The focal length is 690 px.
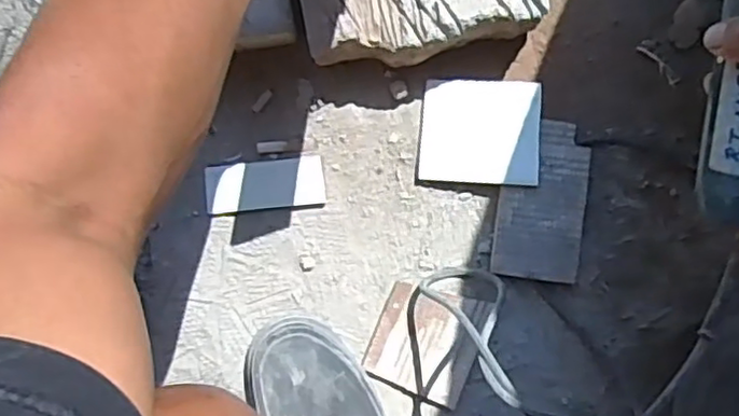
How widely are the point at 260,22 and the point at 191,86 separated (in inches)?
11.06

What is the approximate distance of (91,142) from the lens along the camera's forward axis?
258 mm

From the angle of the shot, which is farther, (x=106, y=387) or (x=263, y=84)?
(x=263, y=84)

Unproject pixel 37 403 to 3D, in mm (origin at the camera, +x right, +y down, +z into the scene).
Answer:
(-77, 45, 159)

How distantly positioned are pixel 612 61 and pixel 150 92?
0.482 metres

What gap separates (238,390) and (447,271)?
0.730 feet

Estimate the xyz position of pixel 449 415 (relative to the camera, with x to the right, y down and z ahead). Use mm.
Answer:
(72, 186, 615)

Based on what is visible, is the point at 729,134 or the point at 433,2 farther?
the point at 433,2

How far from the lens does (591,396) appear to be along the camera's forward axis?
2.040 ft

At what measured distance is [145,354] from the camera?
20.7 centimetres

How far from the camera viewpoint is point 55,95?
0.252 meters

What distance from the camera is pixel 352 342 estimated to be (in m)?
0.621

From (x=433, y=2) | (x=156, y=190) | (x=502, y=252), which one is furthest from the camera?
(x=502, y=252)

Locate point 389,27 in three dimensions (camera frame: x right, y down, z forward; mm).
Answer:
(16, -148, 561)

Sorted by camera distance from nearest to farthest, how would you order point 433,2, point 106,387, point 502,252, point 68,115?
point 106,387 < point 68,115 < point 433,2 < point 502,252

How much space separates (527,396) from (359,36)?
1.145ft

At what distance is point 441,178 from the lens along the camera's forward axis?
0.618 m

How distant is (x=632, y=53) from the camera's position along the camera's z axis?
0.631m

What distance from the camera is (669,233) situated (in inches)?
24.62

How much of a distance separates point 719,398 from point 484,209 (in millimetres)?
245

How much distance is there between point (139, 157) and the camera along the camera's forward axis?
0.278 metres

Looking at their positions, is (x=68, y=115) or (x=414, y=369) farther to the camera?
(x=414, y=369)

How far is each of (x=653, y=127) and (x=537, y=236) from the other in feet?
0.497
